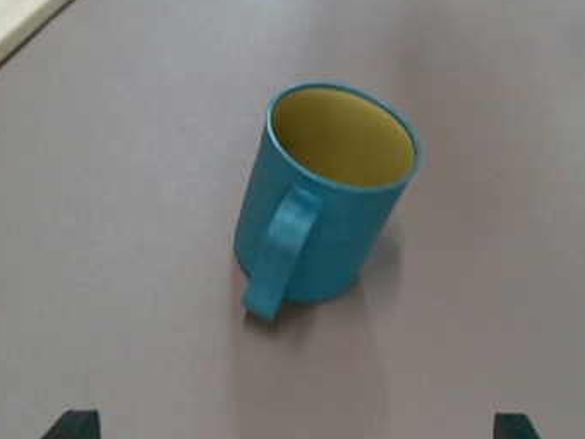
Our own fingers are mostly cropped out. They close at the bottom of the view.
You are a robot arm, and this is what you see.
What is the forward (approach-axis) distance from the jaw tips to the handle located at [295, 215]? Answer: 14.2cm.
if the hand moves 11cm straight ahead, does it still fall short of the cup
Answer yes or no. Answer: Yes.
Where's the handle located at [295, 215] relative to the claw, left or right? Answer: Left.
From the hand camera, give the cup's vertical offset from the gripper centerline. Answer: Up: 5.2cm.
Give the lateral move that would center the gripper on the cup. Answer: Right: 0.8cm.
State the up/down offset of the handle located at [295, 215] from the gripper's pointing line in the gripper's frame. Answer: Up: 3.2cm.
